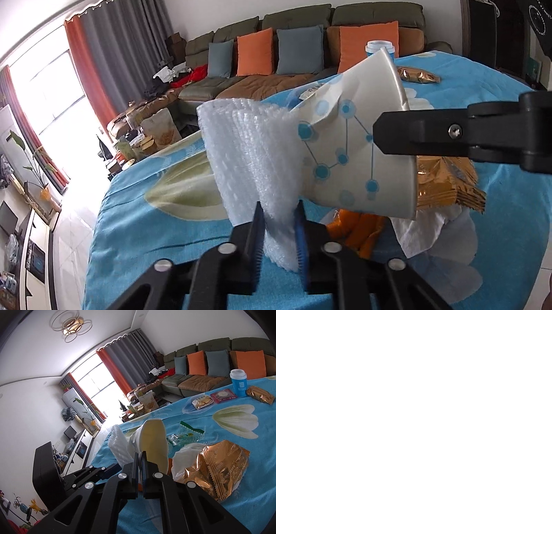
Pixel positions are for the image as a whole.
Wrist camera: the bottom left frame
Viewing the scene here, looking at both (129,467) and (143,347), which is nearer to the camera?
(129,467)

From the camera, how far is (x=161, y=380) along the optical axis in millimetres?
2260

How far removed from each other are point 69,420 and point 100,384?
179.7 centimetres

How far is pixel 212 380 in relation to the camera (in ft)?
3.259

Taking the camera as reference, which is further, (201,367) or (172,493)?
(201,367)

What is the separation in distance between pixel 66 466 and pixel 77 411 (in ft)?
7.142

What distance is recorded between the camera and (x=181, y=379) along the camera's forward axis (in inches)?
64.81

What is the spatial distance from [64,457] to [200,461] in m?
2.254

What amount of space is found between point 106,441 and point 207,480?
1.349 feet

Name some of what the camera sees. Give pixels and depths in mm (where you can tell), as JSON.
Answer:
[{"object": "crinkled foil snack wrapper", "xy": [219, 465], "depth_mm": 100}, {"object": "lidded takeaway cup", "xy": [239, 382]}]

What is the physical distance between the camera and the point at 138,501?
0.167m

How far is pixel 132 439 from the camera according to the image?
146 millimetres

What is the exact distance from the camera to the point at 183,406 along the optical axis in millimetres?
328

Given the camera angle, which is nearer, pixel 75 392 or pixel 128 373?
pixel 75 392

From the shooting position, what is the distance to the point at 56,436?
80.09 inches

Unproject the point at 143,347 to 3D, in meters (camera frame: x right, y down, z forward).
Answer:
(0.160, -2.995, 3.018)

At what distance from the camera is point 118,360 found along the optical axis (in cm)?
313.3

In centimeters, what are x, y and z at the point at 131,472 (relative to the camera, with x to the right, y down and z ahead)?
(-0.6, 3.7, 8.5)
